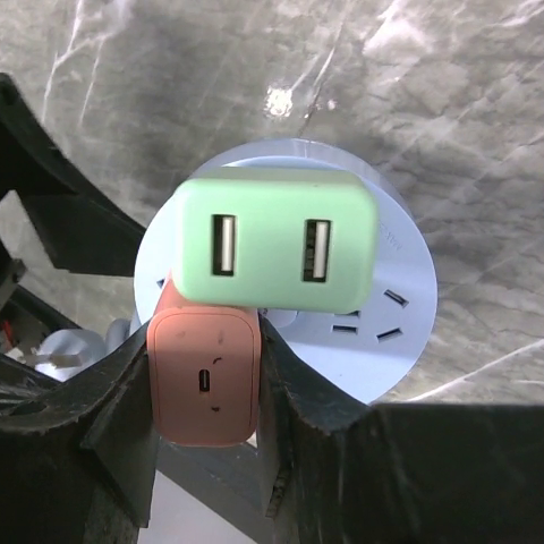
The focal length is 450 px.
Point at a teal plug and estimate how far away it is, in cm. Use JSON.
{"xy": [282, 238], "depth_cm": 8.6}
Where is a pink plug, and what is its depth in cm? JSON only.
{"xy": [205, 348], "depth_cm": 10.6}
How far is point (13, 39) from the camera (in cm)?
27.6
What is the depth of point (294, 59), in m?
0.19
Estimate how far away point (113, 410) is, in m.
0.07
